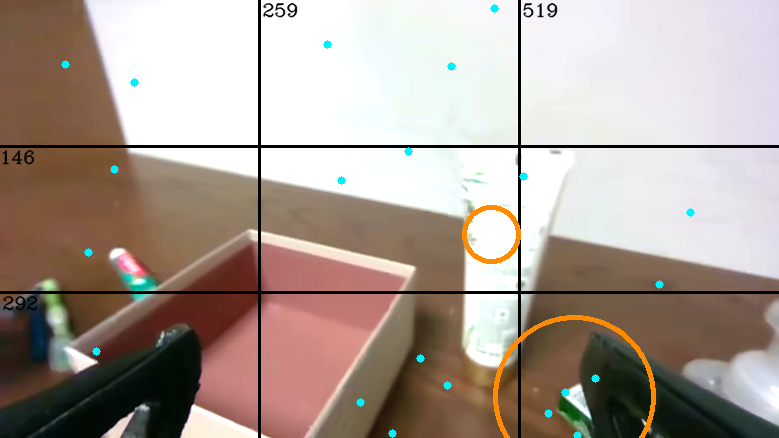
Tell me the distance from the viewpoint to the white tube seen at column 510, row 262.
Estimated at 29.7 centimetres.
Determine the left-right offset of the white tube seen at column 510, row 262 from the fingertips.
For the white tube seen at column 510, row 262: 9.3 centimetres to the right.
